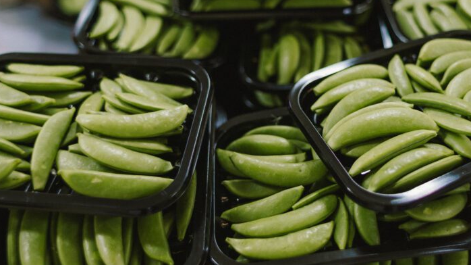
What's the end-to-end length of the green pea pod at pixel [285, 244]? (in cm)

6.8

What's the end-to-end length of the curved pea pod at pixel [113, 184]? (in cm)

7.2

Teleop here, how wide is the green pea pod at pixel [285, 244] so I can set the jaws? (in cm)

1.6

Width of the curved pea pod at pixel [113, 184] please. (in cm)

1.7

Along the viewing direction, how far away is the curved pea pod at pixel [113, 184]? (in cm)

34.8

